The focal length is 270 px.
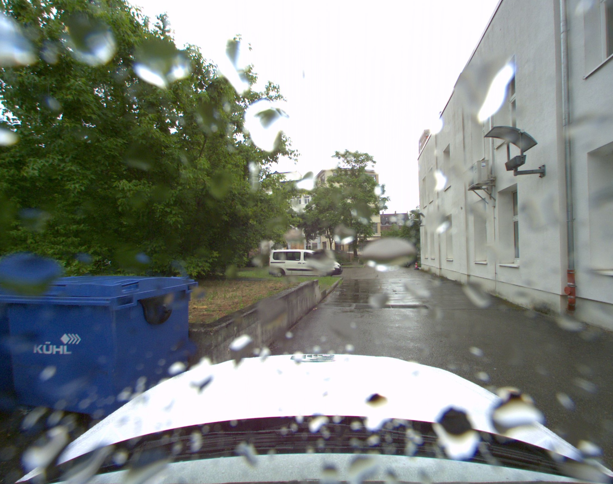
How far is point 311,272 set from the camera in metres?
17.0

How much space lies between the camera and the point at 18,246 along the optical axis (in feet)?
18.2

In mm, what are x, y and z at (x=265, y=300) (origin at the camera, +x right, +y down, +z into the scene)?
(-744, 1057, 4868)

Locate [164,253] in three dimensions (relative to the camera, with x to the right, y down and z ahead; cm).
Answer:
(-349, 27, 664)

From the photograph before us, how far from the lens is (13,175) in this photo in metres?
5.19

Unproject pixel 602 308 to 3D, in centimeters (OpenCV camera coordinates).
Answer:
(548, 121, 485)

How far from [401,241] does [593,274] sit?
69.4 meters

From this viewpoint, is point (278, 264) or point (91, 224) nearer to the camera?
point (91, 224)

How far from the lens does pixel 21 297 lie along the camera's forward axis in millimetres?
2211

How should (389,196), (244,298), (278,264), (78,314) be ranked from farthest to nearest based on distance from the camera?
1. (389,196)
2. (278,264)
3. (244,298)
4. (78,314)

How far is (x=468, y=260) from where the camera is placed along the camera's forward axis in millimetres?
10951

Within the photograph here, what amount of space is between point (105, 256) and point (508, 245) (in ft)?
37.1

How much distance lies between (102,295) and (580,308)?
314 inches

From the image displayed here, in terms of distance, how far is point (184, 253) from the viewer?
23.6ft

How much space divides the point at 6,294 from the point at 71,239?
3795 millimetres

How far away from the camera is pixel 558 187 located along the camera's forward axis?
5.82 meters

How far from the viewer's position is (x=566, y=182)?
5569 mm

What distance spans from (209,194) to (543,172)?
7993 mm

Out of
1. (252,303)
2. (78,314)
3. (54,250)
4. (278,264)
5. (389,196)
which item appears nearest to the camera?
(78,314)

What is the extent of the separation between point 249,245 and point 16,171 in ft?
18.3

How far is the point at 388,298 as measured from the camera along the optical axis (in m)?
8.89

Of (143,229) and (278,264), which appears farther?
(278,264)
